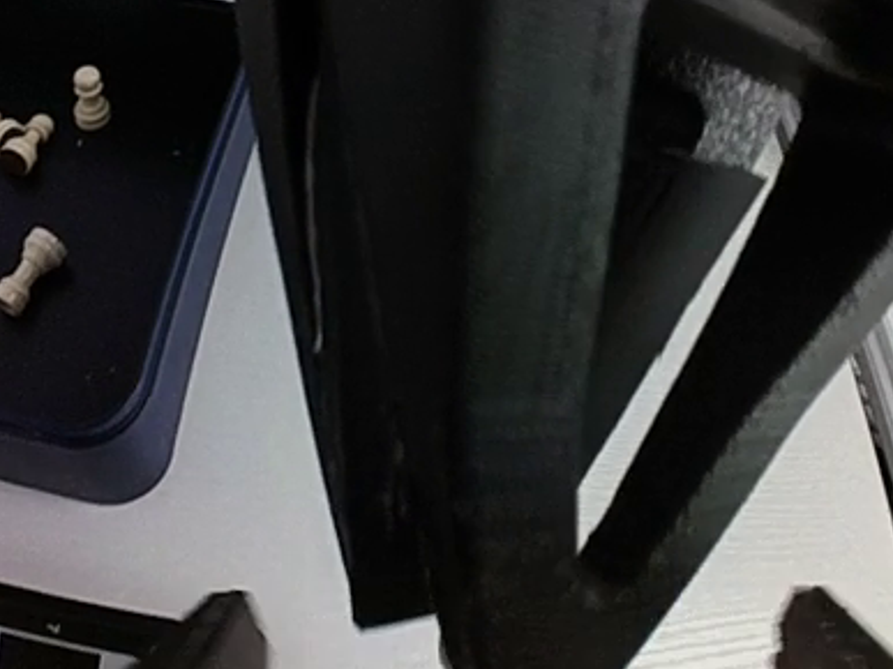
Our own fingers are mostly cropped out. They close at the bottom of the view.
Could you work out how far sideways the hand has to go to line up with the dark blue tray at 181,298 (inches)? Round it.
4 inches to the left
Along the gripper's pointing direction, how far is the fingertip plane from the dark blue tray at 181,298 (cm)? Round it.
13 centimeters
